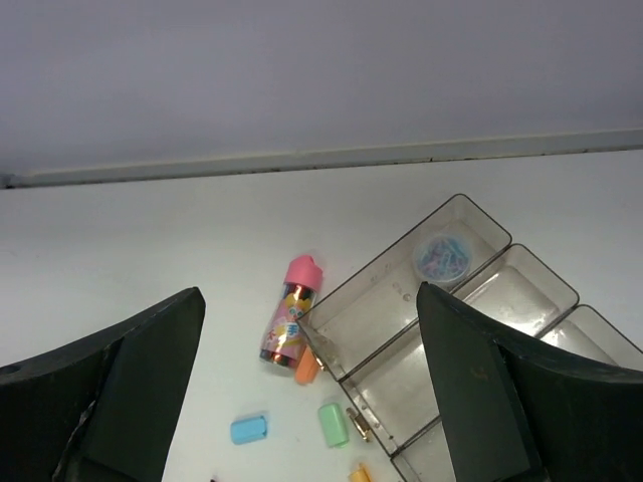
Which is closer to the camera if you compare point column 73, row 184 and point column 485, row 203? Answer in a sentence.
I'd say point column 485, row 203.
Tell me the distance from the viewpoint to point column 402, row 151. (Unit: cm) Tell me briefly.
54.5 cm, roughly.
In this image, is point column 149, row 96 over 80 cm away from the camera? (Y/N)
N
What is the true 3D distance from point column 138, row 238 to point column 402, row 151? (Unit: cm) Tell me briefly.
Estimated: 41.2 cm.
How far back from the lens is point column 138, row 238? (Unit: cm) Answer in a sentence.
I'd estimate 60.0 cm.
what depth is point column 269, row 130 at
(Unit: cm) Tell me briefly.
56.9 cm or so.
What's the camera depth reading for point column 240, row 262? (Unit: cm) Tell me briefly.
Somewhere near 53.5 cm.
